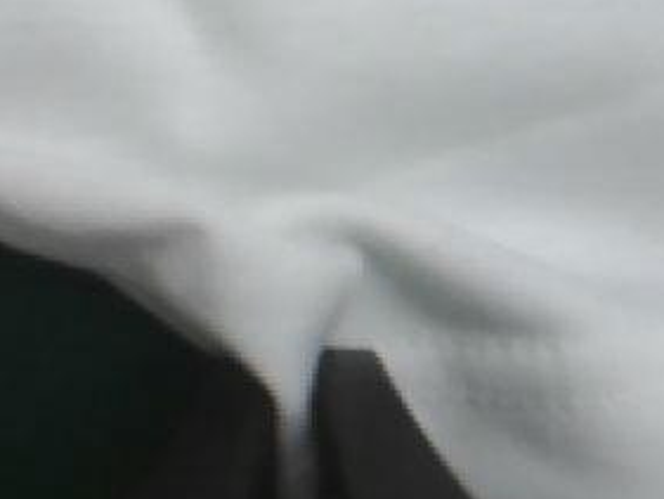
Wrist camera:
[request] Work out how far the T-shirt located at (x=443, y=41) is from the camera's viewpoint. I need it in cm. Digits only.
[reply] 10.8
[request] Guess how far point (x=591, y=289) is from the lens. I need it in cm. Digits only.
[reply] 11.5
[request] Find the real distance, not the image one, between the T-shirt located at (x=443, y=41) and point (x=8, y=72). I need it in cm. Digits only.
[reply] 3.9
